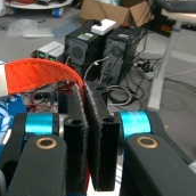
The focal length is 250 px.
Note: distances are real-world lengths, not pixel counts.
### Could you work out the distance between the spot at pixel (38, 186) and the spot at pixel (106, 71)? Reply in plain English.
The segment joining the spot at pixel (38, 186) and the spot at pixel (106, 71) has a length of 5.6 feet.

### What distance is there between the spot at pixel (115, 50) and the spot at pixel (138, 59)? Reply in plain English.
The Euclidean distance from the spot at pixel (115, 50) to the spot at pixel (138, 59) measures 1.3 feet.

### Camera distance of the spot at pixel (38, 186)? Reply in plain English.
The spot at pixel (38, 186) lies at roughly 0.2 feet from the camera.

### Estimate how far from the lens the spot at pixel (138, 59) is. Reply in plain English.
The range from the camera to the spot at pixel (138, 59) is 6.6 feet.

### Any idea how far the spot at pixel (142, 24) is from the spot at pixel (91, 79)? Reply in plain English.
In the real scene, the spot at pixel (142, 24) and the spot at pixel (91, 79) are separated by 3.6 feet, point to point.

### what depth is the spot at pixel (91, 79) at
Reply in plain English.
The spot at pixel (91, 79) appears at a camera distance of 5.8 feet.

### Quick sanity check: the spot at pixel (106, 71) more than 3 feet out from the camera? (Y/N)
Y

